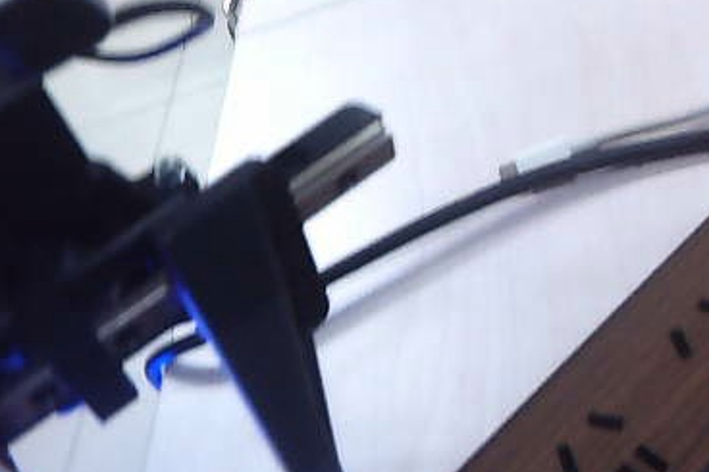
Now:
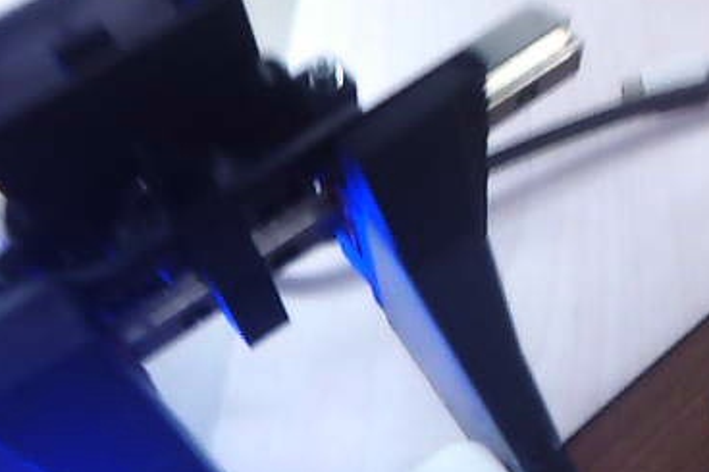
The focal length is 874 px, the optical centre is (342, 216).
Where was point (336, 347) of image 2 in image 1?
[246, 431]
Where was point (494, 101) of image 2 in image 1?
[311, 186]
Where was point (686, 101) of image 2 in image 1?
[560, 179]
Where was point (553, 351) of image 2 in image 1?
[440, 419]
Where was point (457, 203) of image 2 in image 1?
[255, 278]
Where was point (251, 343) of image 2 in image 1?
[104, 420]
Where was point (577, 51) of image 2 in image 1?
[388, 140]
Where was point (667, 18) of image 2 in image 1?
[542, 104]
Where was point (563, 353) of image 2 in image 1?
[449, 420]
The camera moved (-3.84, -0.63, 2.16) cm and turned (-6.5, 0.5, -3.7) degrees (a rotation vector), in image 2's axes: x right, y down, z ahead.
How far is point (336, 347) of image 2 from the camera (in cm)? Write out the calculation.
Same point in image 1: (246, 431)
Lens distortion: small
Corrected for the turn = (246, 431) rotated by (6.5, -0.5, 3.7) degrees = (230, 322)
Parallax in x = 230 - 336 = -106 px
Pixels from centre = 230 - 342 = -112 px
Depth = (focal length * move right - pixels from centre * move ahead) / parallax = (874 * (-3.84) - (-112) * 2.16) / (-106) = (-3356.16 - (-241.92)) / (-106) = -3114.24 / (-106) = 29.4 cm
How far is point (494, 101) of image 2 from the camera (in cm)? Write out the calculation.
Same point in image 1: (311, 186)
Lens distortion: small
Corrected for the turn = (311, 186) rotated by (6.5, -0.5, 3.7) degrees = (308, 84)
Parallax in x = 308 - 494 = -186 px
Pixels from centre = 308 - 342 = -34 px
Depth = (focal length * move right - pixels from centre * move ahead) / parallax = (874 * (-3.84) - (-34) * 2.16) / (-186) = (-3356.16 - (-73.44)) / (-186) = -3282.72 / (-186) = 17.6 cm
